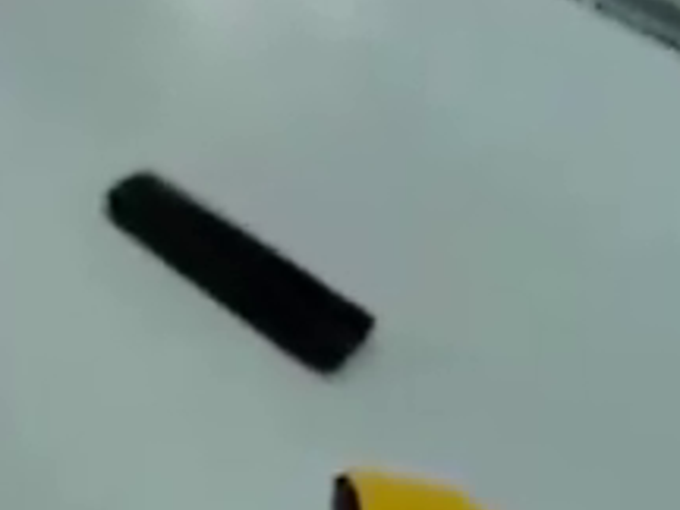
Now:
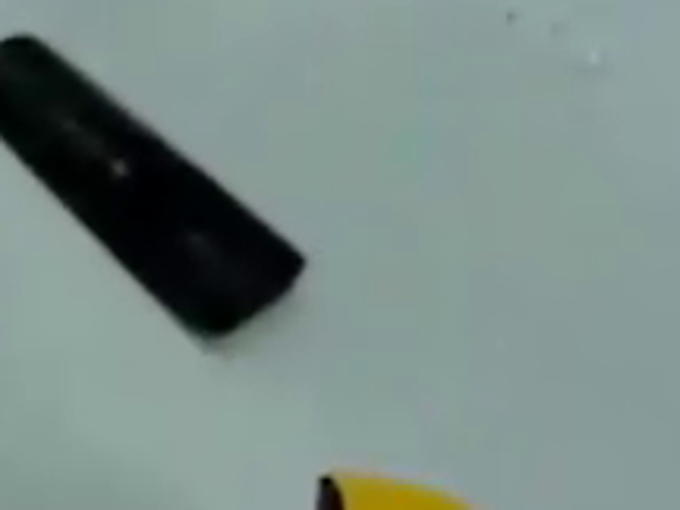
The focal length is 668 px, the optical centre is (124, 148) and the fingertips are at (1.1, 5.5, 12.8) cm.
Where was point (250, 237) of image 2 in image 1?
[311, 295]
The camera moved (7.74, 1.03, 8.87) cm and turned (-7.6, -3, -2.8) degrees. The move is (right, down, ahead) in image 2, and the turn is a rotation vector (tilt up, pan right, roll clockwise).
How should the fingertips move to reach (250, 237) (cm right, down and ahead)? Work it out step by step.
Match in image 1: (311, 295)
Lens distortion: too large to triangulate
Estimated depth ≈ 19.7 cm
Right of the camera = (x - centre x) × depth / focal length = (250 - 124) × 19.7 / 668 = 3.7 cm
Down from the camera = (y - centre y) × depth / focal length = (237 - 148) × 19.7 / 668 = 2.6 cm
Offset = (right, down, depth) - fingertips = (3.7, 2.6, 19.7) - (1.1, 5.5, 12.8) = (2.6, -2.9, 6.9) cm
Would closing now pinch that exact spot? no
